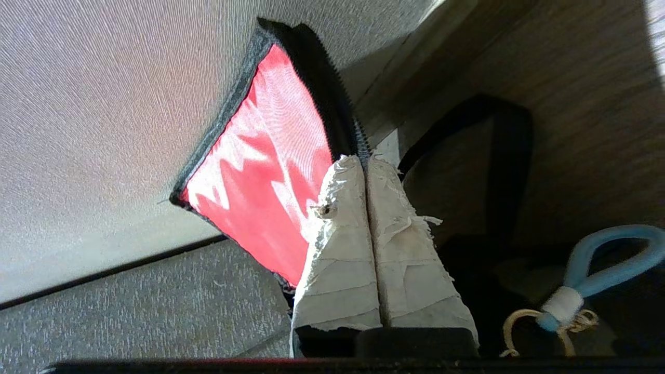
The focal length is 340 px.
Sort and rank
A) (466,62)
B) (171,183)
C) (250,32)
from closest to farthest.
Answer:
(250,32) → (466,62) → (171,183)

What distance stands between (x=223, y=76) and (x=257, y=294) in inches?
25.60

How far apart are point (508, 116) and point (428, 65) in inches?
3.21

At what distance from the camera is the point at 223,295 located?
75.1 centimetres

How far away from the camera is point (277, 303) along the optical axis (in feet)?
2.583

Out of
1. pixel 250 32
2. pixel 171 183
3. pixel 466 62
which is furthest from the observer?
pixel 171 183

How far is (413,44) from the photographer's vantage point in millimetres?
268

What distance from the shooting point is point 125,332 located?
0.664 meters

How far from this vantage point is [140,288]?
2.292 feet

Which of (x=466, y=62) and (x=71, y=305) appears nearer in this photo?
(x=466, y=62)

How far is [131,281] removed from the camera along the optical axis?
698 mm

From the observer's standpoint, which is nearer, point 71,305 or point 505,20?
point 505,20

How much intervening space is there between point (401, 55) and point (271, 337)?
0.691 m

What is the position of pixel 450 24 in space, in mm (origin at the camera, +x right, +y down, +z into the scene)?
(86, -121, 246)

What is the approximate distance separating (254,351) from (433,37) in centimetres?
72.5

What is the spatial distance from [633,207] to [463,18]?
0.166 m

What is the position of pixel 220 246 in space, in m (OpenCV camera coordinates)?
(-0.269, 0.140, 0.787)

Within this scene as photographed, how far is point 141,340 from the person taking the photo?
2.192 ft

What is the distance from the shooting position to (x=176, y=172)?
0.348 metres

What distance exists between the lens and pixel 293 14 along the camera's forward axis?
0.194 meters

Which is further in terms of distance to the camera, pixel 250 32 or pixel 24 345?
pixel 24 345

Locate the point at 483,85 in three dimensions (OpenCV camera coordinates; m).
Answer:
(0.119, -0.081, 0.265)

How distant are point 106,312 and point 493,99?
2.552ft
